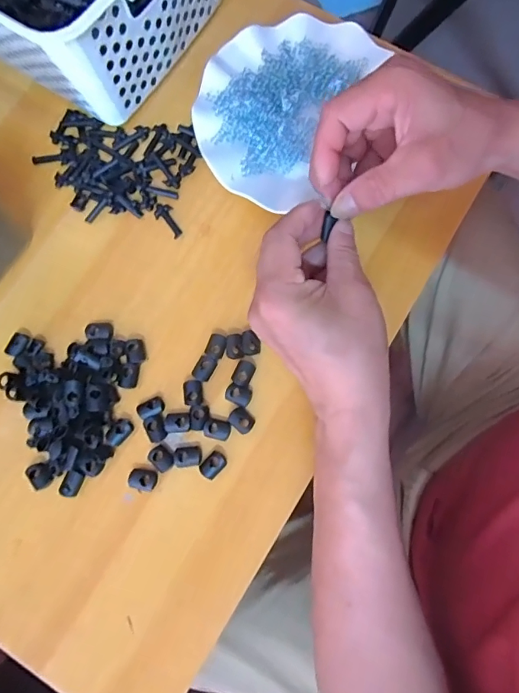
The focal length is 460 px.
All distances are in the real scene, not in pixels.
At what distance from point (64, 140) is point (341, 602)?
1.427 feet

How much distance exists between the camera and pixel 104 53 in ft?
1.154

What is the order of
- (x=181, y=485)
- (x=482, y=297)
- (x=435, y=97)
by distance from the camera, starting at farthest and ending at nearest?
1. (x=482, y=297)
2. (x=181, y=485)
3. (x=435, y=97)

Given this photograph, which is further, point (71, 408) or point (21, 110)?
point (21, 110)

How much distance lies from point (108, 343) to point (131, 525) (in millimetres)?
145

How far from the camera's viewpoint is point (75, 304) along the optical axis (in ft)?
1.323

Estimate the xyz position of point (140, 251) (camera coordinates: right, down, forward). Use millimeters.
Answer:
(-100, -82, 405)

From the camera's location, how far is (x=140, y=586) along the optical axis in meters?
0.358

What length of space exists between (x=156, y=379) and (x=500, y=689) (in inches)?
11.89

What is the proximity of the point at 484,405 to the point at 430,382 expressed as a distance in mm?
67

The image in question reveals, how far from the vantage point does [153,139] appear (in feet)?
1.376

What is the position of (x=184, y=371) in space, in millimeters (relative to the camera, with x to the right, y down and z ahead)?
(-59, 20, 380)

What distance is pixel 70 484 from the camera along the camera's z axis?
36.8 centimetres

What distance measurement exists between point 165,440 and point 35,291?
0.172 m

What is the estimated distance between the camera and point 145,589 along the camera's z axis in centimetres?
35.7

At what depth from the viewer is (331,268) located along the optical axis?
0.923 ft

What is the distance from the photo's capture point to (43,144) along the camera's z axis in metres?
0.433

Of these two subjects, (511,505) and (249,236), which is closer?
(511,505)

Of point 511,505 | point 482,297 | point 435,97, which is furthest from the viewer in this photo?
point 482,297

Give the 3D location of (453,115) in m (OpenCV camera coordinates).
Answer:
(0.111, -0.131, 0.248)

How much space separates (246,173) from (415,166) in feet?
0.558

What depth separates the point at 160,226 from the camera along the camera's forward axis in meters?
0.407

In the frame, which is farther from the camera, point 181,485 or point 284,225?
point 181,485
